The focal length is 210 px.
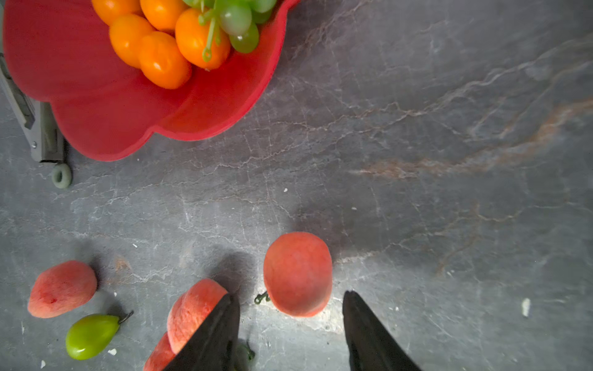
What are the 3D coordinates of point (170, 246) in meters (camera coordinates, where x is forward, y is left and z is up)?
(0.175, 0.101, -0.049)

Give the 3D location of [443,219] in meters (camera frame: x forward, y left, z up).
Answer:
(0.119, -0.088, -0.019)

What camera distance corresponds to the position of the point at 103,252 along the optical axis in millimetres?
199

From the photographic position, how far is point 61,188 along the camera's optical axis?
21.3cm

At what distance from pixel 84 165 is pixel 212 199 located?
149mm

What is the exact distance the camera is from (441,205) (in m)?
0.119

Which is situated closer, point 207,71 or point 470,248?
point 470,248

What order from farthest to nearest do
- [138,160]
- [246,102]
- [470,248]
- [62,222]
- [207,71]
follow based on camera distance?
[62,222] > [138,160] > [207,71] > [470,248] > [246,102]

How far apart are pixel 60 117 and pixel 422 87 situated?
222 millimetres

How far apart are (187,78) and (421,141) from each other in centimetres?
16.1

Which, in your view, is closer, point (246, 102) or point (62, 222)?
point (246, 102)

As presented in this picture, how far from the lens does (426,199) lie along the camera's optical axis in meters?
0.121

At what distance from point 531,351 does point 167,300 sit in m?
0.242

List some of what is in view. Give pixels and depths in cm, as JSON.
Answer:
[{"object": "stem", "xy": [261, 297], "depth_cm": 15.2}, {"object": "peach", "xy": [298, 274], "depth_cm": 10.5}]

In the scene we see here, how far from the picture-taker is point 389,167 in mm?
126

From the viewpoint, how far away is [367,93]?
128 millimetres

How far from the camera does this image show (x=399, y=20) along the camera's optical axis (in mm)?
121

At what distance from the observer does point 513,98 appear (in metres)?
0.108
